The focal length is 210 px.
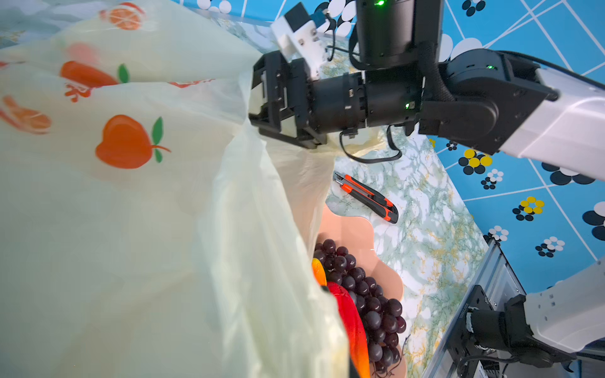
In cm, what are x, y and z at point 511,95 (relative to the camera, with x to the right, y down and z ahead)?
(13.9, -5.3, 15.0)

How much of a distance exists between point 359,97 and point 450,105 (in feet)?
0.26

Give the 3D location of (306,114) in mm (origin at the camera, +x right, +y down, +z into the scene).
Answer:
(-9, -54, 199)

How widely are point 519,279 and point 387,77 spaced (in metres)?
0.80

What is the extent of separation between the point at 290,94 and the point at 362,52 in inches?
2.97

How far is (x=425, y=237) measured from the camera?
19.45 inches

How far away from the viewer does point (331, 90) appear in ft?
0.71

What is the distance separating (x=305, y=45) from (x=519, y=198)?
71.6 centimetres

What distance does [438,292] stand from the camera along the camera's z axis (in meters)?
0.45

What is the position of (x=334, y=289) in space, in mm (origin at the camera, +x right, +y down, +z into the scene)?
(23, 125, 246)

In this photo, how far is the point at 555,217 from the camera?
553 mm

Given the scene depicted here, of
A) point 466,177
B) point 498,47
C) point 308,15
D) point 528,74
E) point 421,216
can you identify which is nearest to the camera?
point 528,74

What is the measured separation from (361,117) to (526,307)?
43.8cm

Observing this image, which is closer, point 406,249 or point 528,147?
point 528,147

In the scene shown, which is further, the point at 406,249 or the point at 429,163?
the point at 429,163

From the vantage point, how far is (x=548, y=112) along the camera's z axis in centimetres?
14.7

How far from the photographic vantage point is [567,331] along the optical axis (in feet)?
1.00

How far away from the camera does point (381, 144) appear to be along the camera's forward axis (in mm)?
277

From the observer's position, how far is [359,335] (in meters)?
0.22

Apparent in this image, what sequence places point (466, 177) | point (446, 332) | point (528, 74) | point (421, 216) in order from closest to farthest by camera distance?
1. point (528, 74)
2. point (446, 332)
3. point (421, 216)
4. point (466, 177)

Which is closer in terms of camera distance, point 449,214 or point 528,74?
point 528,74

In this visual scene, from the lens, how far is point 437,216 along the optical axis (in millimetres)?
552

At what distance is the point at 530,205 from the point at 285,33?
29.59 inches
